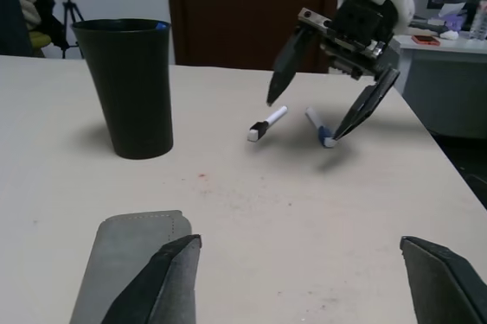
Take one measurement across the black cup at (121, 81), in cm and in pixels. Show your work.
Physical size ≈ 13.2 cm
Edges: (120, 20), (124, 156)
Size in the image = √((124 − 120)² + (156 − 20)²) = 136 px
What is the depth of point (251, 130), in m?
0.37
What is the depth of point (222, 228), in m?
0.25
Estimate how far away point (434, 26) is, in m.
1.52
